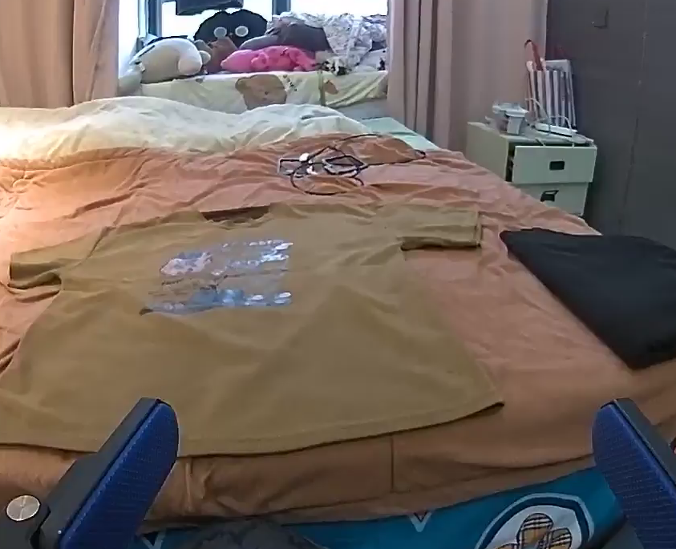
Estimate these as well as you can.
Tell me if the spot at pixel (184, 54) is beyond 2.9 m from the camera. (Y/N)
N
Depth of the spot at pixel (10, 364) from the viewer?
The spot at pixel (10, 364) has a depth from the camera of 0.49 m.
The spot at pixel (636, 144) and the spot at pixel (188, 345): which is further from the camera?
Between the spot at pixel (636, 144) and the spot at pixel (188, 345), the one lying at greater depth is the spot at pixel (636, 144).
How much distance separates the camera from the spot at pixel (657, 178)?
From the lens, the spot at pixel (657, 178) is about 1.47 m away.
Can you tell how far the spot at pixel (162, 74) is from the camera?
From where the picture was taken, the spot at pixel (162, 74) is about 1.83 m away.
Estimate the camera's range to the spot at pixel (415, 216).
The camera is separated from the spot at pixel (415, 216) by 0.90 m.
